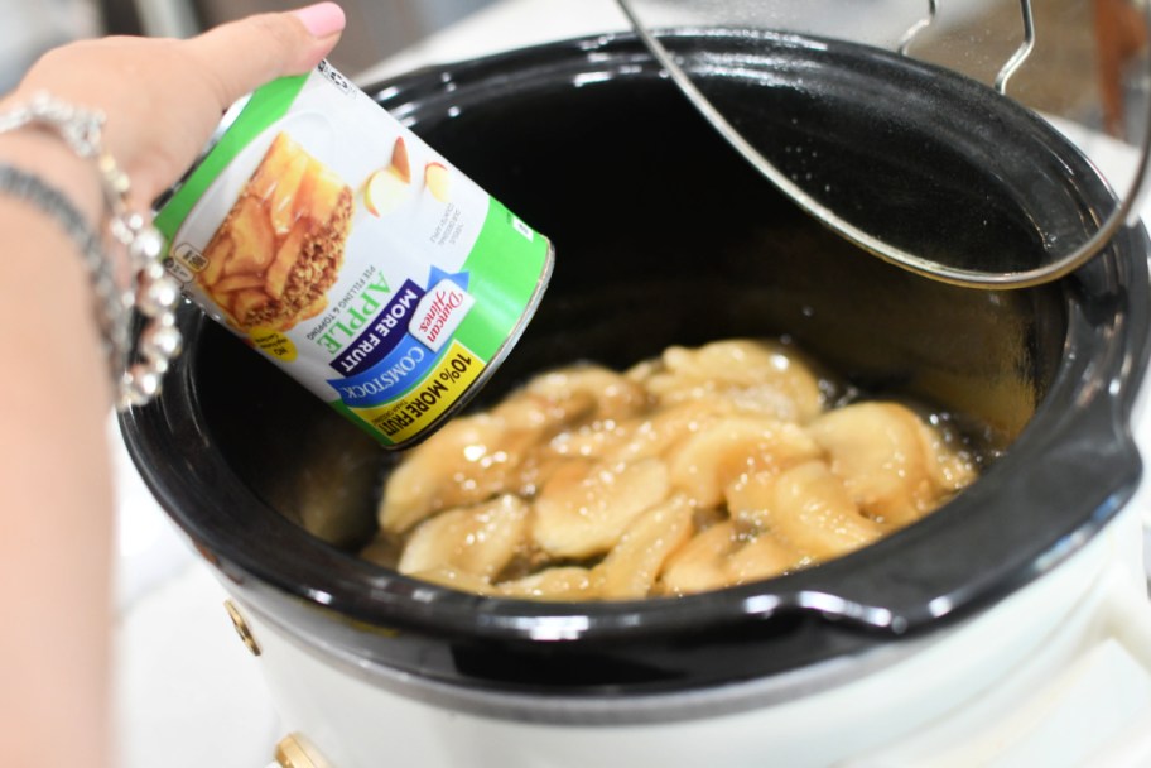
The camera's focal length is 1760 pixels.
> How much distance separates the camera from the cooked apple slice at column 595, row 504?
58.9 cm
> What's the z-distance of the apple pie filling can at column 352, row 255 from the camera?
49.4 cm
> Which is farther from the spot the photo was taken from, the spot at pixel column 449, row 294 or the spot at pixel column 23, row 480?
the spot at pixel column 449, row 294
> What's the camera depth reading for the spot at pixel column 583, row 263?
67.3 cm
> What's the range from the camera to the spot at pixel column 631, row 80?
62.5 cm
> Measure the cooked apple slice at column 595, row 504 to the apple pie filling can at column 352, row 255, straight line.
14.1 cm
